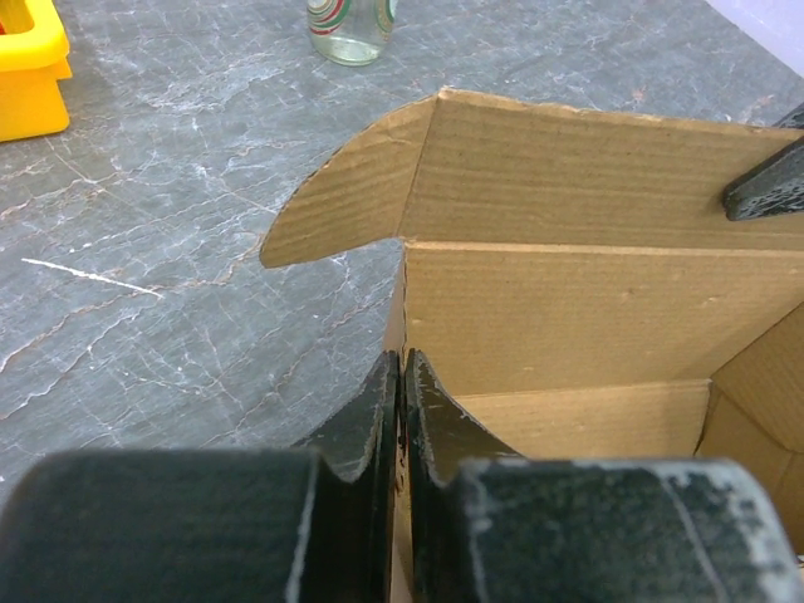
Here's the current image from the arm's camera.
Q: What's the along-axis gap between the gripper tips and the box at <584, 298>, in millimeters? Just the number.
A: 29
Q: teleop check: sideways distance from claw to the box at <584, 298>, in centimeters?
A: 6.3 to the right
